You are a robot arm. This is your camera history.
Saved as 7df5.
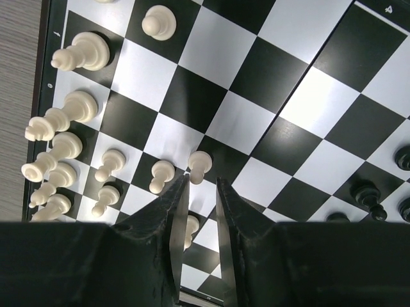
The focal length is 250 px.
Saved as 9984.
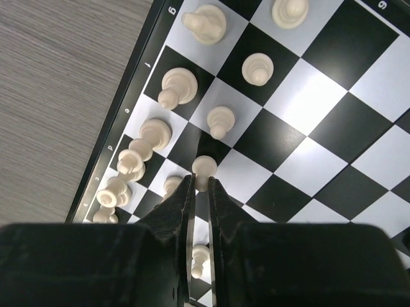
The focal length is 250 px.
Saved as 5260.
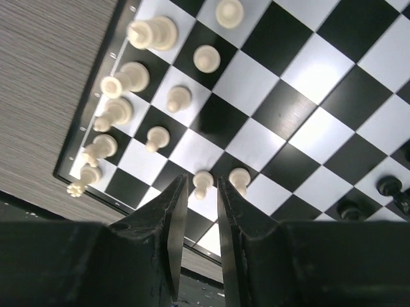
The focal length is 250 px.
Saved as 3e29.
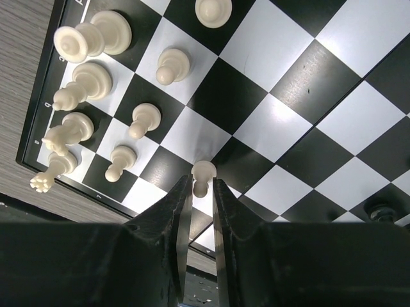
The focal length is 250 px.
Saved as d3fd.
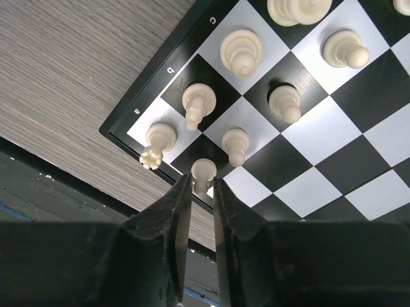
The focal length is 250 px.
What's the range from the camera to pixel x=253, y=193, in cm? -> Approx. 16.7 cm.
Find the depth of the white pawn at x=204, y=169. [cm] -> Approx. 15.2 cm.
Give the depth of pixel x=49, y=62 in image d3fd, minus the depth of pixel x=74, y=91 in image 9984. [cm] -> -2.3 cm.
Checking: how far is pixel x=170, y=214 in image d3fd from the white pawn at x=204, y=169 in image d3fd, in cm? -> Approx. 6.6 cm.
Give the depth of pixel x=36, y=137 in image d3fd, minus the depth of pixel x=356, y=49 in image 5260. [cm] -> 3.2 cm.
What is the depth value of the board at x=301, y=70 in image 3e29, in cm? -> Approx. 12.1 cm.
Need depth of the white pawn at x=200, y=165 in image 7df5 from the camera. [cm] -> Approx. 15.6 cm.
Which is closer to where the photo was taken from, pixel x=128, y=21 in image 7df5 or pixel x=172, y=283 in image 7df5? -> Pixel x=172, y=283 in image 7df5.
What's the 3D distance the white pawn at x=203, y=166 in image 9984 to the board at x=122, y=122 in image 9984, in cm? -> Approx. 5.9 cm.
